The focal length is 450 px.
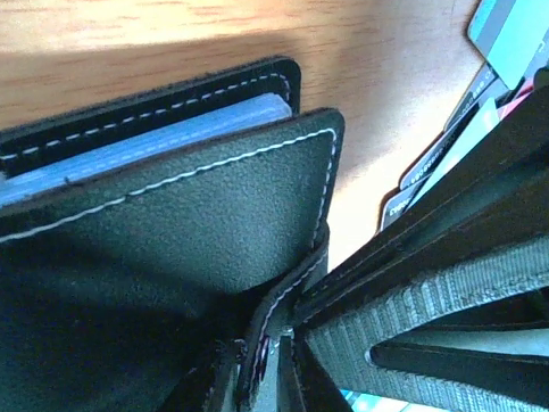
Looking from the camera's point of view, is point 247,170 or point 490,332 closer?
point 247,170

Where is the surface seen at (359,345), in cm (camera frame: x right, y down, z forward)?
(1.7, 2.8, 9.1)

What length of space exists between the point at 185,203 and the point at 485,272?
51mm

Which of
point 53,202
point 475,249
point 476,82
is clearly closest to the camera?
point 53,202

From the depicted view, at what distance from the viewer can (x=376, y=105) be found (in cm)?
12.2

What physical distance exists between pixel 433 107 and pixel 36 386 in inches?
5.13

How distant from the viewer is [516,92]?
0.180 metres

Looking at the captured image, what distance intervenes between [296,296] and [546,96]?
0.230ft

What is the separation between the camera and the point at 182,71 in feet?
0.253

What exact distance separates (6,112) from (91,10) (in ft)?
0.062

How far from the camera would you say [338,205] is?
0.132m

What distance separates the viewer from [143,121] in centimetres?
7.3

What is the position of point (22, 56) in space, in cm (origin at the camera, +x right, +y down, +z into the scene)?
(-3.5, -2.1, 5.9)

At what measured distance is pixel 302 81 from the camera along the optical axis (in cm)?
9.8

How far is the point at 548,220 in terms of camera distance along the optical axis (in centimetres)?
7.1

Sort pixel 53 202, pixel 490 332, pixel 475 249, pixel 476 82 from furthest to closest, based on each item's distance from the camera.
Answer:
pixel 476 82, pixel 490 332, pixel 475 249, pixel 53 202

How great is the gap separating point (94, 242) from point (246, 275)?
3.3 centimetres

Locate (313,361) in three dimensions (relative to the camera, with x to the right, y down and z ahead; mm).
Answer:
(7, 28, 80)

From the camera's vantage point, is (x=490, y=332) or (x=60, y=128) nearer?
(x=60, y=128)

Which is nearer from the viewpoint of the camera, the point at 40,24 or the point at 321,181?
the point at 40,24

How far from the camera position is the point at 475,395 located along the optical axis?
9.0 cm

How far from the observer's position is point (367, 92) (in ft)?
0.382
